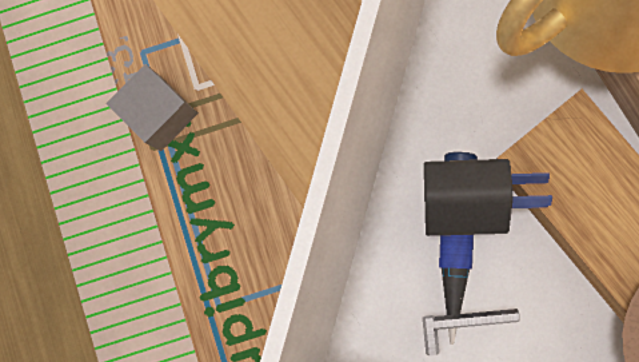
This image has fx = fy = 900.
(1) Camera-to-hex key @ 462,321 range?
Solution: 432 mm
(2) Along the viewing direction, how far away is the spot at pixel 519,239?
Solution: 449 mm
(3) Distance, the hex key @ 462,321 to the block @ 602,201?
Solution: 89 mm
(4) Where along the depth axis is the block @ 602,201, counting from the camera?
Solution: 418 mm
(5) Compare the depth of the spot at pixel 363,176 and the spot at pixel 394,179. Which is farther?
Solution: The spot at pixel 394,179
